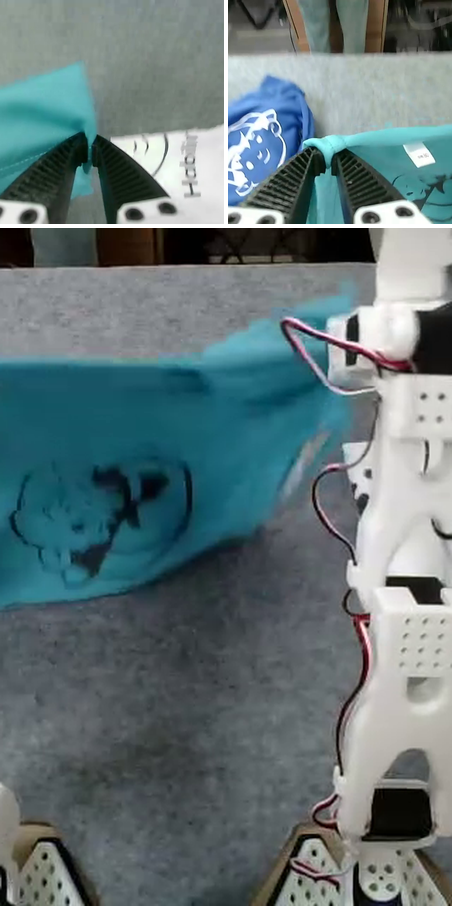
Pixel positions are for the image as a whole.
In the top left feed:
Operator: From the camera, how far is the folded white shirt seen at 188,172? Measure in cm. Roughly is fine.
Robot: 27 cm
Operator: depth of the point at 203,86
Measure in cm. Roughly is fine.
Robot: 30 cm
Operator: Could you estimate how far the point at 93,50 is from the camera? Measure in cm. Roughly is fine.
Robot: 30 cm
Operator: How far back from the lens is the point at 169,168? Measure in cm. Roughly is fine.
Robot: 27 cm
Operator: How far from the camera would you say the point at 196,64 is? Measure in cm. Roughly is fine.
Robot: 30 cm
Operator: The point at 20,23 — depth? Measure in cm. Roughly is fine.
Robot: 30 cm
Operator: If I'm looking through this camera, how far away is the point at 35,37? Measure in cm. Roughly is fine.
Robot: 30 cm
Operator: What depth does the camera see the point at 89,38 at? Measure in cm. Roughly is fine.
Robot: 30 cm
